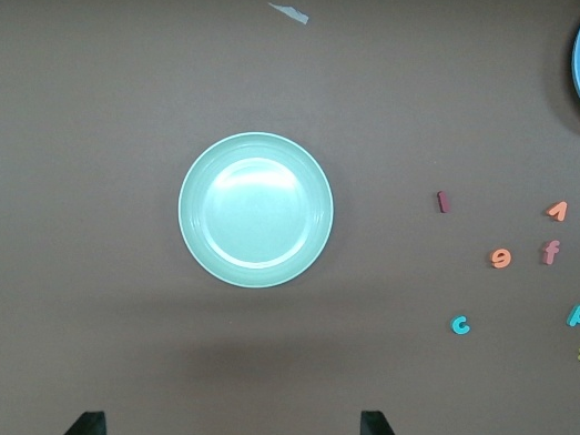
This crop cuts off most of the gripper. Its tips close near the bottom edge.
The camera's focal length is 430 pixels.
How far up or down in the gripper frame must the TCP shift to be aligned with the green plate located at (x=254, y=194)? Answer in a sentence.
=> Offset is 109 mm up.
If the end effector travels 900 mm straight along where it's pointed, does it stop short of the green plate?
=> no
